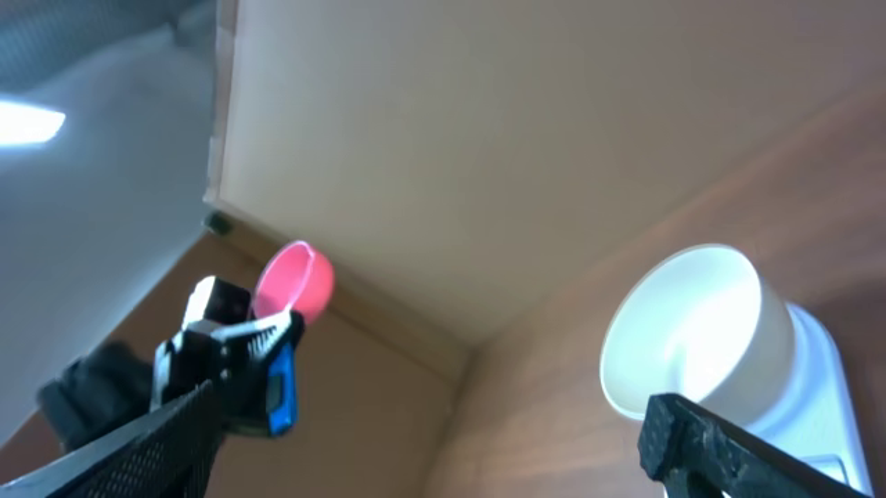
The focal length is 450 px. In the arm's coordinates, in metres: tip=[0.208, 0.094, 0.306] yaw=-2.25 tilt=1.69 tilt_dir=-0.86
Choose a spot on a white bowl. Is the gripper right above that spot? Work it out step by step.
White bowl: at (699, 336)
Going straight down, the gripper lands: below the image
Offset right in the image: about 0.033 m
Offset up in the image: about 0.320 m
Image right, in the arm's axes = (cos(yaw), sin(yaw)) = (cos(-2.25), sin(-2.25)) = (-0.628, -0.778)
Image up, in the arm's axes = (-sin(yaw), cos(yaw)) = (0.778, -0.628)
Move = offset right * image right + offset up * image up = 0.033 * (-0.628, -0.778) + 0.320 * (0.778, -0.628) = (0.228, -0.227) m
Target = tip + move = (0.208, 0.094) + (0.228, -0.227) = (0.436, -0.133) m
Length of the move = sqrt(0.228^2 + (-0.227)^2) = 0.322 m
Lined up (within 0.02 m)? 0.322 >= 0.02, so no
